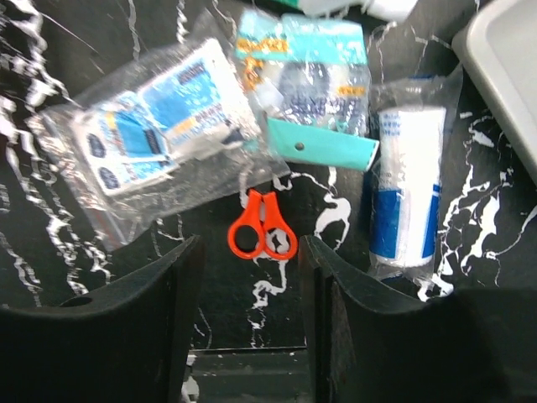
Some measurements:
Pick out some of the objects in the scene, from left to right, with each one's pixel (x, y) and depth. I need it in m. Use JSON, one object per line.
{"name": "clear plastic packet", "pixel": [174, 128], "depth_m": 0.176}
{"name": "orange scissors", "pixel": [250, 217], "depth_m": 0.196}
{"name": "clear plastic packet", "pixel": [306, 80], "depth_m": 0.160}
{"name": "clear plastic packet", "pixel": [413, 119], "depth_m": 0.148}
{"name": "gray plastic tray", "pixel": [497, 49], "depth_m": 0.160}

